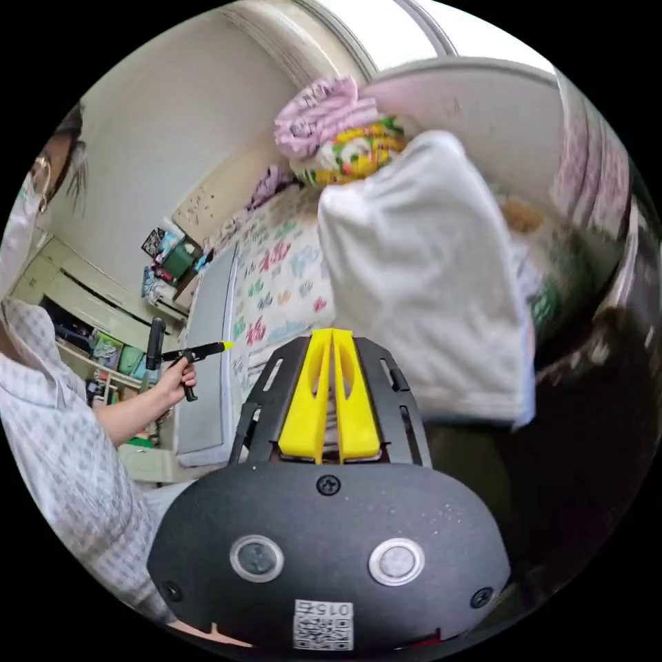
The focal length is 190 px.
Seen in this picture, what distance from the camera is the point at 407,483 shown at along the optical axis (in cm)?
4.2

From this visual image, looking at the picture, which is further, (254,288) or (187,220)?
(187,220)

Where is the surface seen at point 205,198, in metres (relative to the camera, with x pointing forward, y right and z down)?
(1.470, -1.328, -1.438)

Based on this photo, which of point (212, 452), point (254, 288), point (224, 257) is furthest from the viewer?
point (224, 257)

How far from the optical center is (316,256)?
0.700 meters

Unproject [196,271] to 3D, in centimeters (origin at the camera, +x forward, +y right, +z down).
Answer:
(165.7, -140.2, -66.5)

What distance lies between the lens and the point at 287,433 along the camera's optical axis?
2.46 inches

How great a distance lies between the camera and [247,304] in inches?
31.54

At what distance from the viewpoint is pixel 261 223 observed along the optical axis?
124.5cm

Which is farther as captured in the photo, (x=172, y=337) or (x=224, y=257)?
(x=172, y=337)

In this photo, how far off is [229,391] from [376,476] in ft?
2.370

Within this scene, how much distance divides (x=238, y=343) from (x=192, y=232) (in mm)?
1976

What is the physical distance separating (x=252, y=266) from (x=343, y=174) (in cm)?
65.0

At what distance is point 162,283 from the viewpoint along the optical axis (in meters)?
1.715

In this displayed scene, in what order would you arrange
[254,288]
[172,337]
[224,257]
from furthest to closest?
[172,337], [224,257], [254,288]

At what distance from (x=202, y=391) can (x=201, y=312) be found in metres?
0.601

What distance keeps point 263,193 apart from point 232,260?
0.831 m

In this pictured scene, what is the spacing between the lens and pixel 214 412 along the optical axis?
60.9 centimetres

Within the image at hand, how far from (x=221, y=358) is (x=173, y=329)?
8.390ft

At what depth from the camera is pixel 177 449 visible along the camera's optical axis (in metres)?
0.651

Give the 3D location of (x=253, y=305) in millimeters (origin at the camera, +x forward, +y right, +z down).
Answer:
(770, -333, -126)

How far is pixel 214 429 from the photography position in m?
0.576

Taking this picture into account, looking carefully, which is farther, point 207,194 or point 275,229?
point 207,194
